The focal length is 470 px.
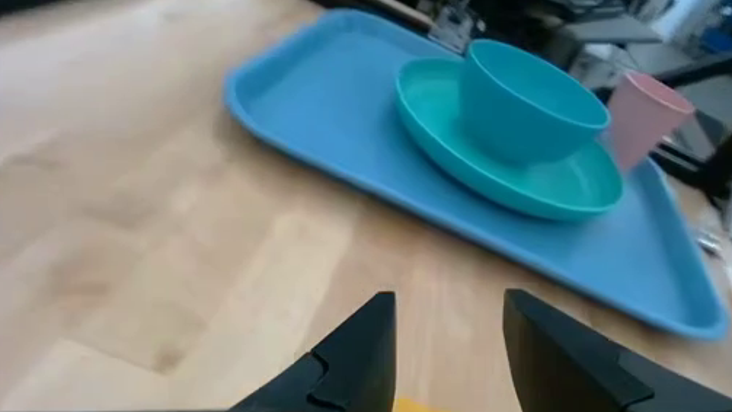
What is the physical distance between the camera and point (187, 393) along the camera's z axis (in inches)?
8.42

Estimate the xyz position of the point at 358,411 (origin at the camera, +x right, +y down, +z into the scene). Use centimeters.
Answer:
(-0.1, 2.8, 6.3)

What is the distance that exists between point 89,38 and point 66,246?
0.761 feet

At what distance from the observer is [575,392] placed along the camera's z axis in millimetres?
68

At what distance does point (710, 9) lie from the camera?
4.466 meters

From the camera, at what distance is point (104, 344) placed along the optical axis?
0.220 m

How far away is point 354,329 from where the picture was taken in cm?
8.4

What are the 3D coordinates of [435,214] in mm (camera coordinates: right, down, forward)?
(51, 6, 336)

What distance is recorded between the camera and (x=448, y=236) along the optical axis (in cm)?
36.2

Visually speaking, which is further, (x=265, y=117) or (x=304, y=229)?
(x=265, y=117)

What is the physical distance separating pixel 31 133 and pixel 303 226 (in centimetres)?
17.3

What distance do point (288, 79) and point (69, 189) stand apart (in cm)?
23.1

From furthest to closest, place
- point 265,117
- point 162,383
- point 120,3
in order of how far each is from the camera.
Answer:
point 120,3 > point 265,117 > point 162,383

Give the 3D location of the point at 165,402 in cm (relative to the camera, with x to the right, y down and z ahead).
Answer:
(-8.7, 8.6, 20.9)

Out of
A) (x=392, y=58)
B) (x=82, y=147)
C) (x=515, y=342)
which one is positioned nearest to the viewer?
(x=515, y=342)

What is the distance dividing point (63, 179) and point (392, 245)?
0.203 metres

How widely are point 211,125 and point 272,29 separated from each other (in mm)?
219

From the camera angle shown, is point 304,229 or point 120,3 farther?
point 120,3

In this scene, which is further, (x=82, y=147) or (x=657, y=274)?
(x=657, y=274)

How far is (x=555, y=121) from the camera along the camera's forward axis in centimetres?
38.5

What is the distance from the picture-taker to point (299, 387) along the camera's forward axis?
64mm

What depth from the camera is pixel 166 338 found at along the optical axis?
23.1 centimetres

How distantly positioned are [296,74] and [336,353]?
42.6 centimetres
